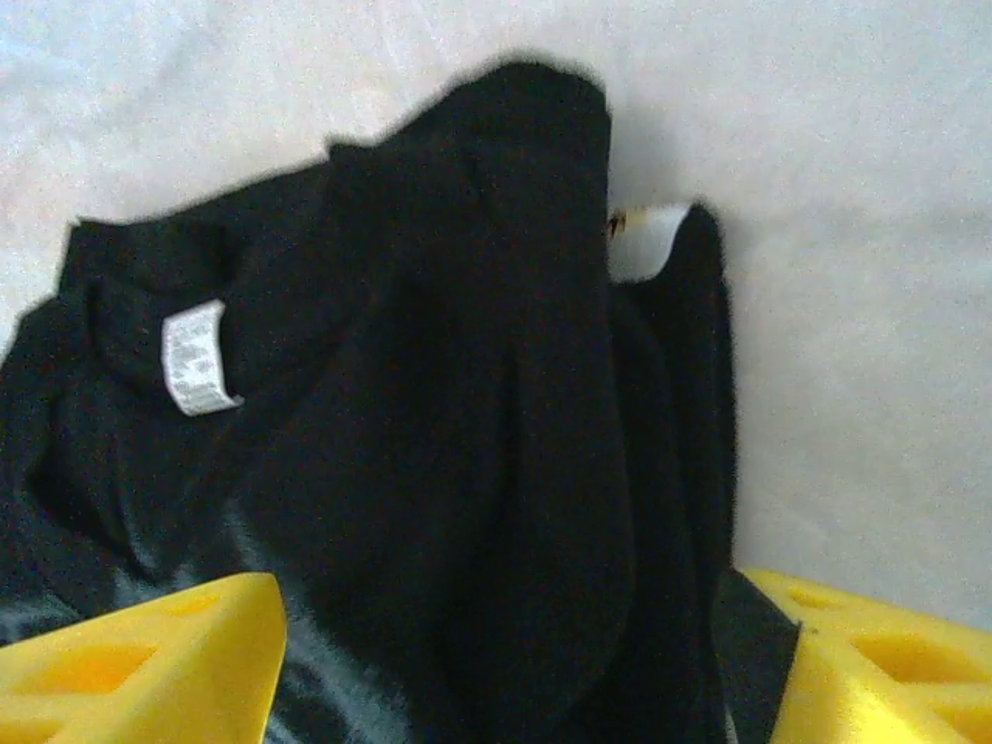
How much approach distance remains between the fingertips and the small white label at (191, 332)?
[1] 0.22 metres
[2] 0.08 metres
[3] 0.13 metres
[4] 0.38 metres
2

Sideways move to line up with the small white label at (191, 332), please.
[1] left 0.08 metres
[2] right 0.08 metres
1

